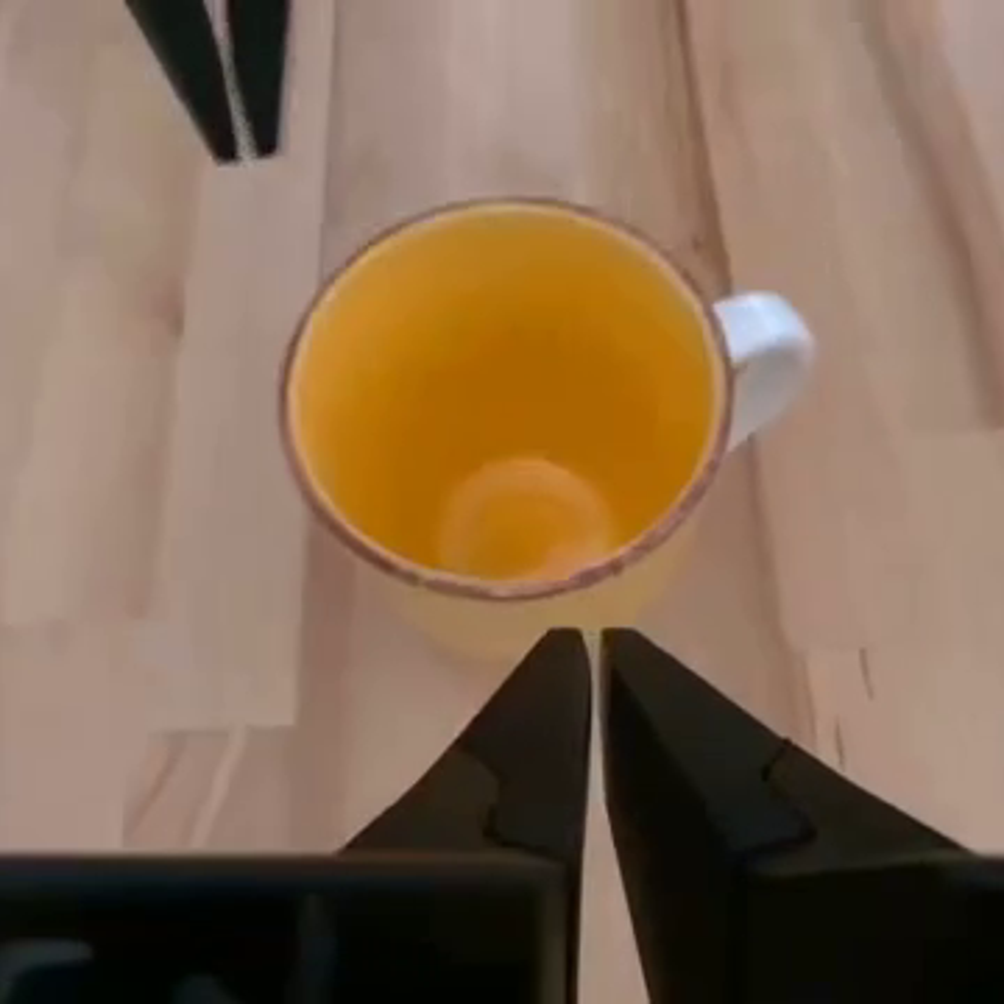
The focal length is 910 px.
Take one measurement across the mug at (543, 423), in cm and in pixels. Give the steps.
True size ~ 8.6 cm
Opposite edges: (333, 277), (690, 525)
Apparent size = sqrt((690 - 333)**2 + (525 - 277)**2) = 435 px
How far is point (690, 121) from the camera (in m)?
0.327
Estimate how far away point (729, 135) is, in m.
0.324
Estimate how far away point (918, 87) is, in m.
0.328
